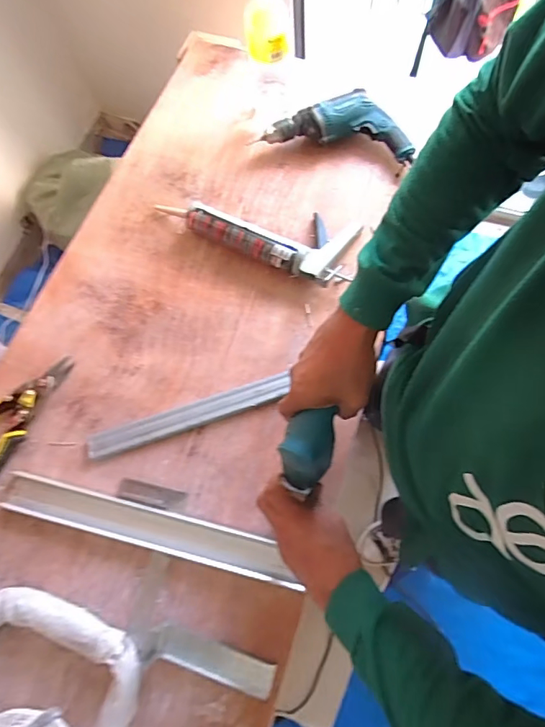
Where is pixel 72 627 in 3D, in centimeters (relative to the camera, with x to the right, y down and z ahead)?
(-25.9, 34.0, 67.8)

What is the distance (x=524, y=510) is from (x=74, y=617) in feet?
2.010

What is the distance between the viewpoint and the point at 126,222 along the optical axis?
0.882m

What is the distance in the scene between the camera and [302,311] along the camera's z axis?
0.795 m

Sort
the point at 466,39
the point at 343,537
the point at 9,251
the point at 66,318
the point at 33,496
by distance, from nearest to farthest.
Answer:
the point at 343,537 → the point at 33,496 → the point at 66,318 → the point at 466,39 → the point at 9,251

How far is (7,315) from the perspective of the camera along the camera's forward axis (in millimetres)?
1578

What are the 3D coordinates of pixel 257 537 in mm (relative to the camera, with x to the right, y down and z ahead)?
(-18, 245, 709)

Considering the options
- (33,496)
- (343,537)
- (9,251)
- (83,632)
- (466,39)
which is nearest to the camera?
(343,537)

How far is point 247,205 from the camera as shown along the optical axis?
876 millimetres

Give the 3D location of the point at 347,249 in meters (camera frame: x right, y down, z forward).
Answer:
(0.135, -0.206, 0.802)

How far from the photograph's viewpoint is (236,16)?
1392mm

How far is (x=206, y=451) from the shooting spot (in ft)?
2.488

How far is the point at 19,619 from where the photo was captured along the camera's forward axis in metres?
0.680

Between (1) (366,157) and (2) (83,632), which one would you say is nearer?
(2) (83,632)

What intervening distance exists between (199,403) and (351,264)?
351 millimetres

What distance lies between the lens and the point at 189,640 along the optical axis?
68.7cm

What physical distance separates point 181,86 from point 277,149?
28.9cm

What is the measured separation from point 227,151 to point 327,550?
76.5 cm

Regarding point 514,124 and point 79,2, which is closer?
point 514,124

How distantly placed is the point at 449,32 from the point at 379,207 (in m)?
0.981

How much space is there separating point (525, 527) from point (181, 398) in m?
0.567

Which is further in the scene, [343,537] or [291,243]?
[291,243]

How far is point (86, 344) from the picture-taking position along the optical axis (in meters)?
0.811
